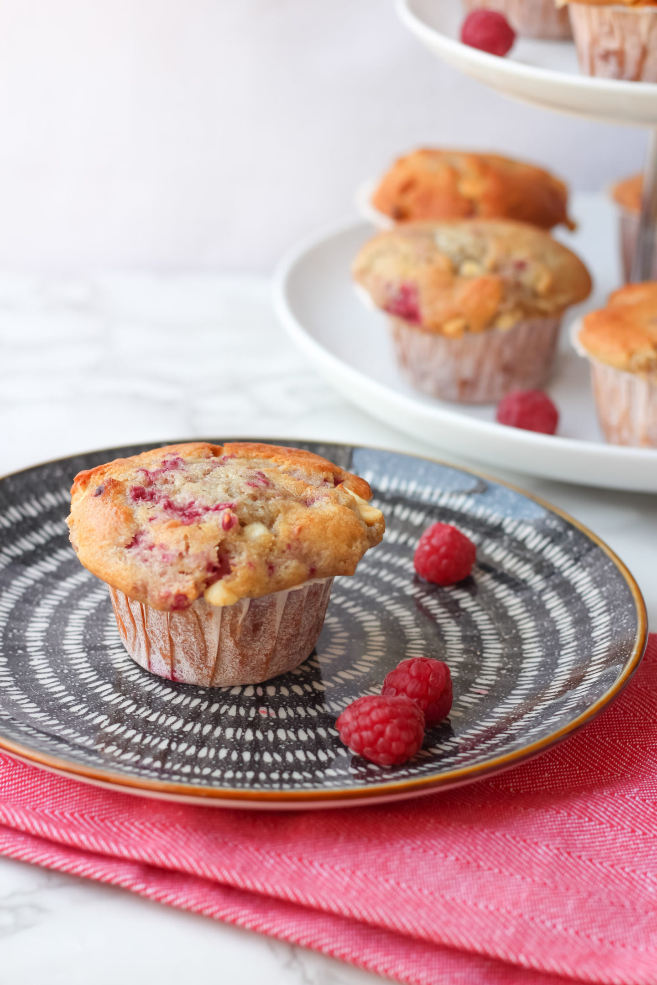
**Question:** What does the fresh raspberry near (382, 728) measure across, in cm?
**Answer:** 2.2 cm

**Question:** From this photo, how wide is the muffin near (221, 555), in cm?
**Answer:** 8.0 cm

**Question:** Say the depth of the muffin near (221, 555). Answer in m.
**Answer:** 0.405 m

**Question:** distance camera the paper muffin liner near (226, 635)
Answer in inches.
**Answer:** 16.3 in

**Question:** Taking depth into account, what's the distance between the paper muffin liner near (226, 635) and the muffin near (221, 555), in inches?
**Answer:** 0.9 in

